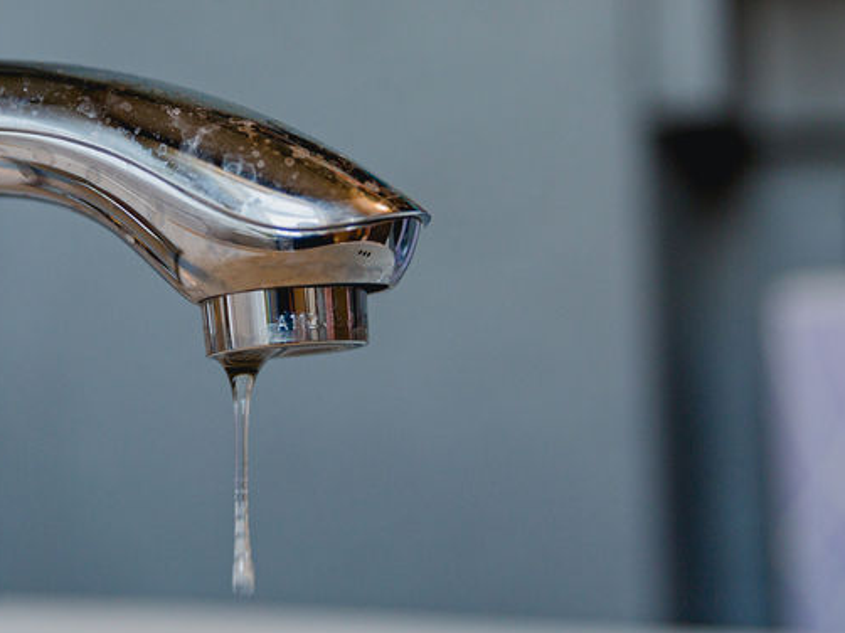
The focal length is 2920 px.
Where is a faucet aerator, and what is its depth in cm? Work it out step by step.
Location: (285, 322)
Edge pixels: (204, 335), (366, 312)
Apparent size = √((366 − 204)² + (335 − 312)²) = 164 px
Actual size ≈ 2.3 cm
Depth = focal length × actual size ÷ apparent size = 2920 × 2.3 ÷ 164 = 41.0 cm
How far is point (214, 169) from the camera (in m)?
0.41
